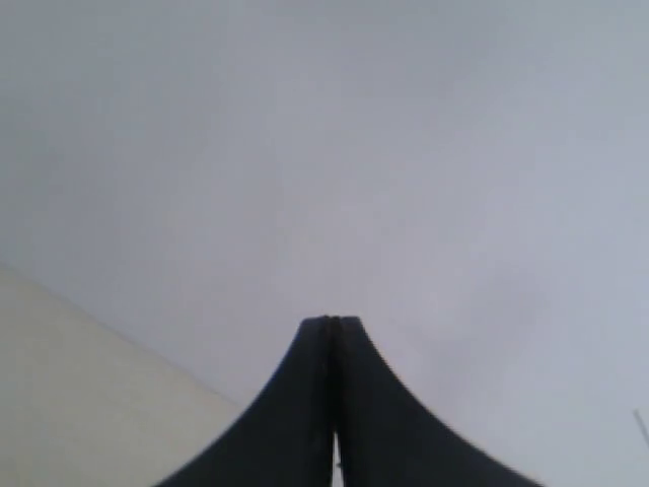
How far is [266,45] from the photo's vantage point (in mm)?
577

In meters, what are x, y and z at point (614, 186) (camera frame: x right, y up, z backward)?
(0.355, 0.042, -0.613)

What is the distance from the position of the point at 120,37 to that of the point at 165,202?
199 mm

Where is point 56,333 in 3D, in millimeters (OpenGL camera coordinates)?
(-325, -137, -616)

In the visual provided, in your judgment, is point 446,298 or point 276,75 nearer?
point 276,75

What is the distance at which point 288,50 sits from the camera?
0.577m

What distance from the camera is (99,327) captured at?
675 mm

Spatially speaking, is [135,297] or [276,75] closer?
[276,75]

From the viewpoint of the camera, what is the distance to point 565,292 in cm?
65.3

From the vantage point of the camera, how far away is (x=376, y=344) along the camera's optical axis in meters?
0.676

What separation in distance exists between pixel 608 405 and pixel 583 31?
0.502m

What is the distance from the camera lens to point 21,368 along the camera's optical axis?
0.520m

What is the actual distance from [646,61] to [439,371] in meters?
0.457

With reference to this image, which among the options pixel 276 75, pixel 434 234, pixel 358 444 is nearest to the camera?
pixel 358 444

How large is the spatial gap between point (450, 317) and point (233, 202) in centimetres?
32.3

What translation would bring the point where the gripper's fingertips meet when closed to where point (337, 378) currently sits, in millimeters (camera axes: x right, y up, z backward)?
(1, 2, 24)

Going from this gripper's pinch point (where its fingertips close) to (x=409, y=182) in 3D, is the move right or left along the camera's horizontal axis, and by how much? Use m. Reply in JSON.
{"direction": "right", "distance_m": 0.105}

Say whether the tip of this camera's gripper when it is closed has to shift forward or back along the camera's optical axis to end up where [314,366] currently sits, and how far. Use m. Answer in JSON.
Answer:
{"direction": "back", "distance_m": 0.028}

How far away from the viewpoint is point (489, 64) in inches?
22.51

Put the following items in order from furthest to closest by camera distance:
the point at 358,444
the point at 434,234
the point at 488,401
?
the point at 488,401
the point at 434,234
the point at 358,444

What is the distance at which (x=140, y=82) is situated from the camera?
1.946 feet

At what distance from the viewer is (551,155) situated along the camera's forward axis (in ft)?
1.974

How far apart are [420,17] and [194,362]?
52.7 centimetres

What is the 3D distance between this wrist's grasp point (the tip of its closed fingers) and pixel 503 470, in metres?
0.063

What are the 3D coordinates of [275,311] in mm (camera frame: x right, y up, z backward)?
(-64, -123, -674)

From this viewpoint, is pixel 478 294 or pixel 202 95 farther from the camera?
pixel 478 294

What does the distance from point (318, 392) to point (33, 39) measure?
0.651m
